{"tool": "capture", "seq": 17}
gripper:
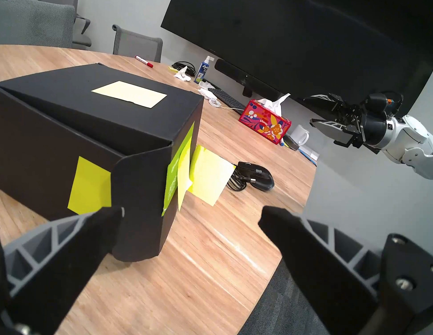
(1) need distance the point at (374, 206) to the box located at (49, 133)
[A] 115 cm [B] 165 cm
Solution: [B] 165 cm
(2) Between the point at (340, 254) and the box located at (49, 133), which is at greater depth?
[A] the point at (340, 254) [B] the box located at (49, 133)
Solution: [B] the box located at (49, 133)
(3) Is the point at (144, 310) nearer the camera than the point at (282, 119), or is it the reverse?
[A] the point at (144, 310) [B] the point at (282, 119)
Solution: [A] the point at (144, 310)
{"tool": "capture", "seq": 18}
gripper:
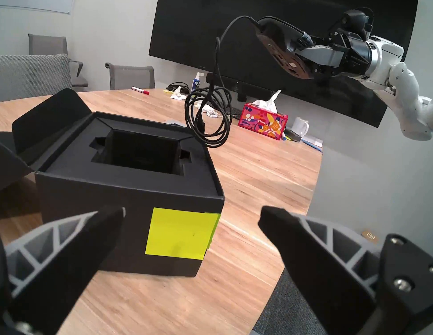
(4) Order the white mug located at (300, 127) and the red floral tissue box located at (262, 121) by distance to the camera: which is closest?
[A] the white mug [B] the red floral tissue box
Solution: [B] the red floral tissue box
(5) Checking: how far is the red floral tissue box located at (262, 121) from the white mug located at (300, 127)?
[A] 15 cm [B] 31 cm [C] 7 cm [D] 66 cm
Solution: [B] 31 cm
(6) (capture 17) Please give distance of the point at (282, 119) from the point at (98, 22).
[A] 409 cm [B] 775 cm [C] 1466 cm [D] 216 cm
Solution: [D] 216 cm
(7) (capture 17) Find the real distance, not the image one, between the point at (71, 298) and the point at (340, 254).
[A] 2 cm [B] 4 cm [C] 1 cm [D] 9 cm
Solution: [D] 9 cm
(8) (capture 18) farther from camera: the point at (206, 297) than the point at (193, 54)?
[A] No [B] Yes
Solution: [A] No
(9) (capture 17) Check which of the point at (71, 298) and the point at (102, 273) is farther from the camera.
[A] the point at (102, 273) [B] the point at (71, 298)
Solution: [A] the point at (102, 273)
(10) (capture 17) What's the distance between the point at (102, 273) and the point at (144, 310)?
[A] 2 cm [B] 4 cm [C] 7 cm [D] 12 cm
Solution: [C] 7 cm
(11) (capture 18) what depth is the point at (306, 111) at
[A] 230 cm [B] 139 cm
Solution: [B] 139 cm
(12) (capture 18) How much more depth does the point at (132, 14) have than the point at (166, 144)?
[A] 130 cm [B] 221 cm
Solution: [A] 130 cm
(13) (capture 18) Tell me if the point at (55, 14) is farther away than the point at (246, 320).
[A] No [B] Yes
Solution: [B] Yes
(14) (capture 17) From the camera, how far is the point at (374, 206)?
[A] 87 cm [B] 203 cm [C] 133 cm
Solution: [C] 133 cm
